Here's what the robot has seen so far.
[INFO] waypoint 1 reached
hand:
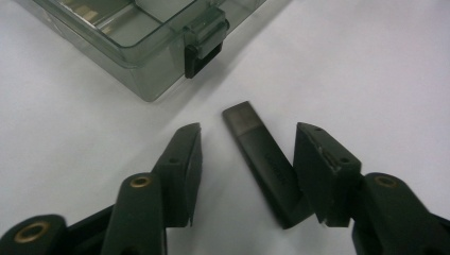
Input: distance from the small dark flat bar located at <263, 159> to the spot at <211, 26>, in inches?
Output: 2.5
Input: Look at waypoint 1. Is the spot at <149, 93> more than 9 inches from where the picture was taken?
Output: No.
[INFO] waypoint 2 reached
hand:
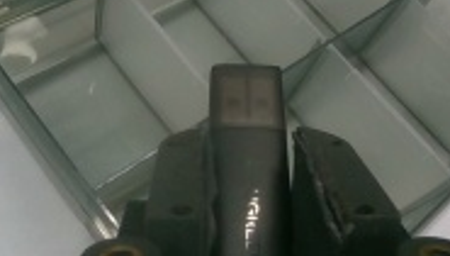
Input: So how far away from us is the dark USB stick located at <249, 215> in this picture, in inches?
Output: 3.6
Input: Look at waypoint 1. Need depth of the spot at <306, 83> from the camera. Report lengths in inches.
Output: 5.4
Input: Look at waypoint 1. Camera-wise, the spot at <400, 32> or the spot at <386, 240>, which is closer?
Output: spot at <386, 240>
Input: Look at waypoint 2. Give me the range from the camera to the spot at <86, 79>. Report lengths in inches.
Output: 7.8
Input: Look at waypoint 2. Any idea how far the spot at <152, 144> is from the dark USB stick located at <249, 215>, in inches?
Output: 4.3
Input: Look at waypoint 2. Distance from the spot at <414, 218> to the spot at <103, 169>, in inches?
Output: 4.2
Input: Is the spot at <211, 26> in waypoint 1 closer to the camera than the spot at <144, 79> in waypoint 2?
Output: Yes.
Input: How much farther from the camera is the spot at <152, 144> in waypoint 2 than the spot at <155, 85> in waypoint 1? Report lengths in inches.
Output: 3.4
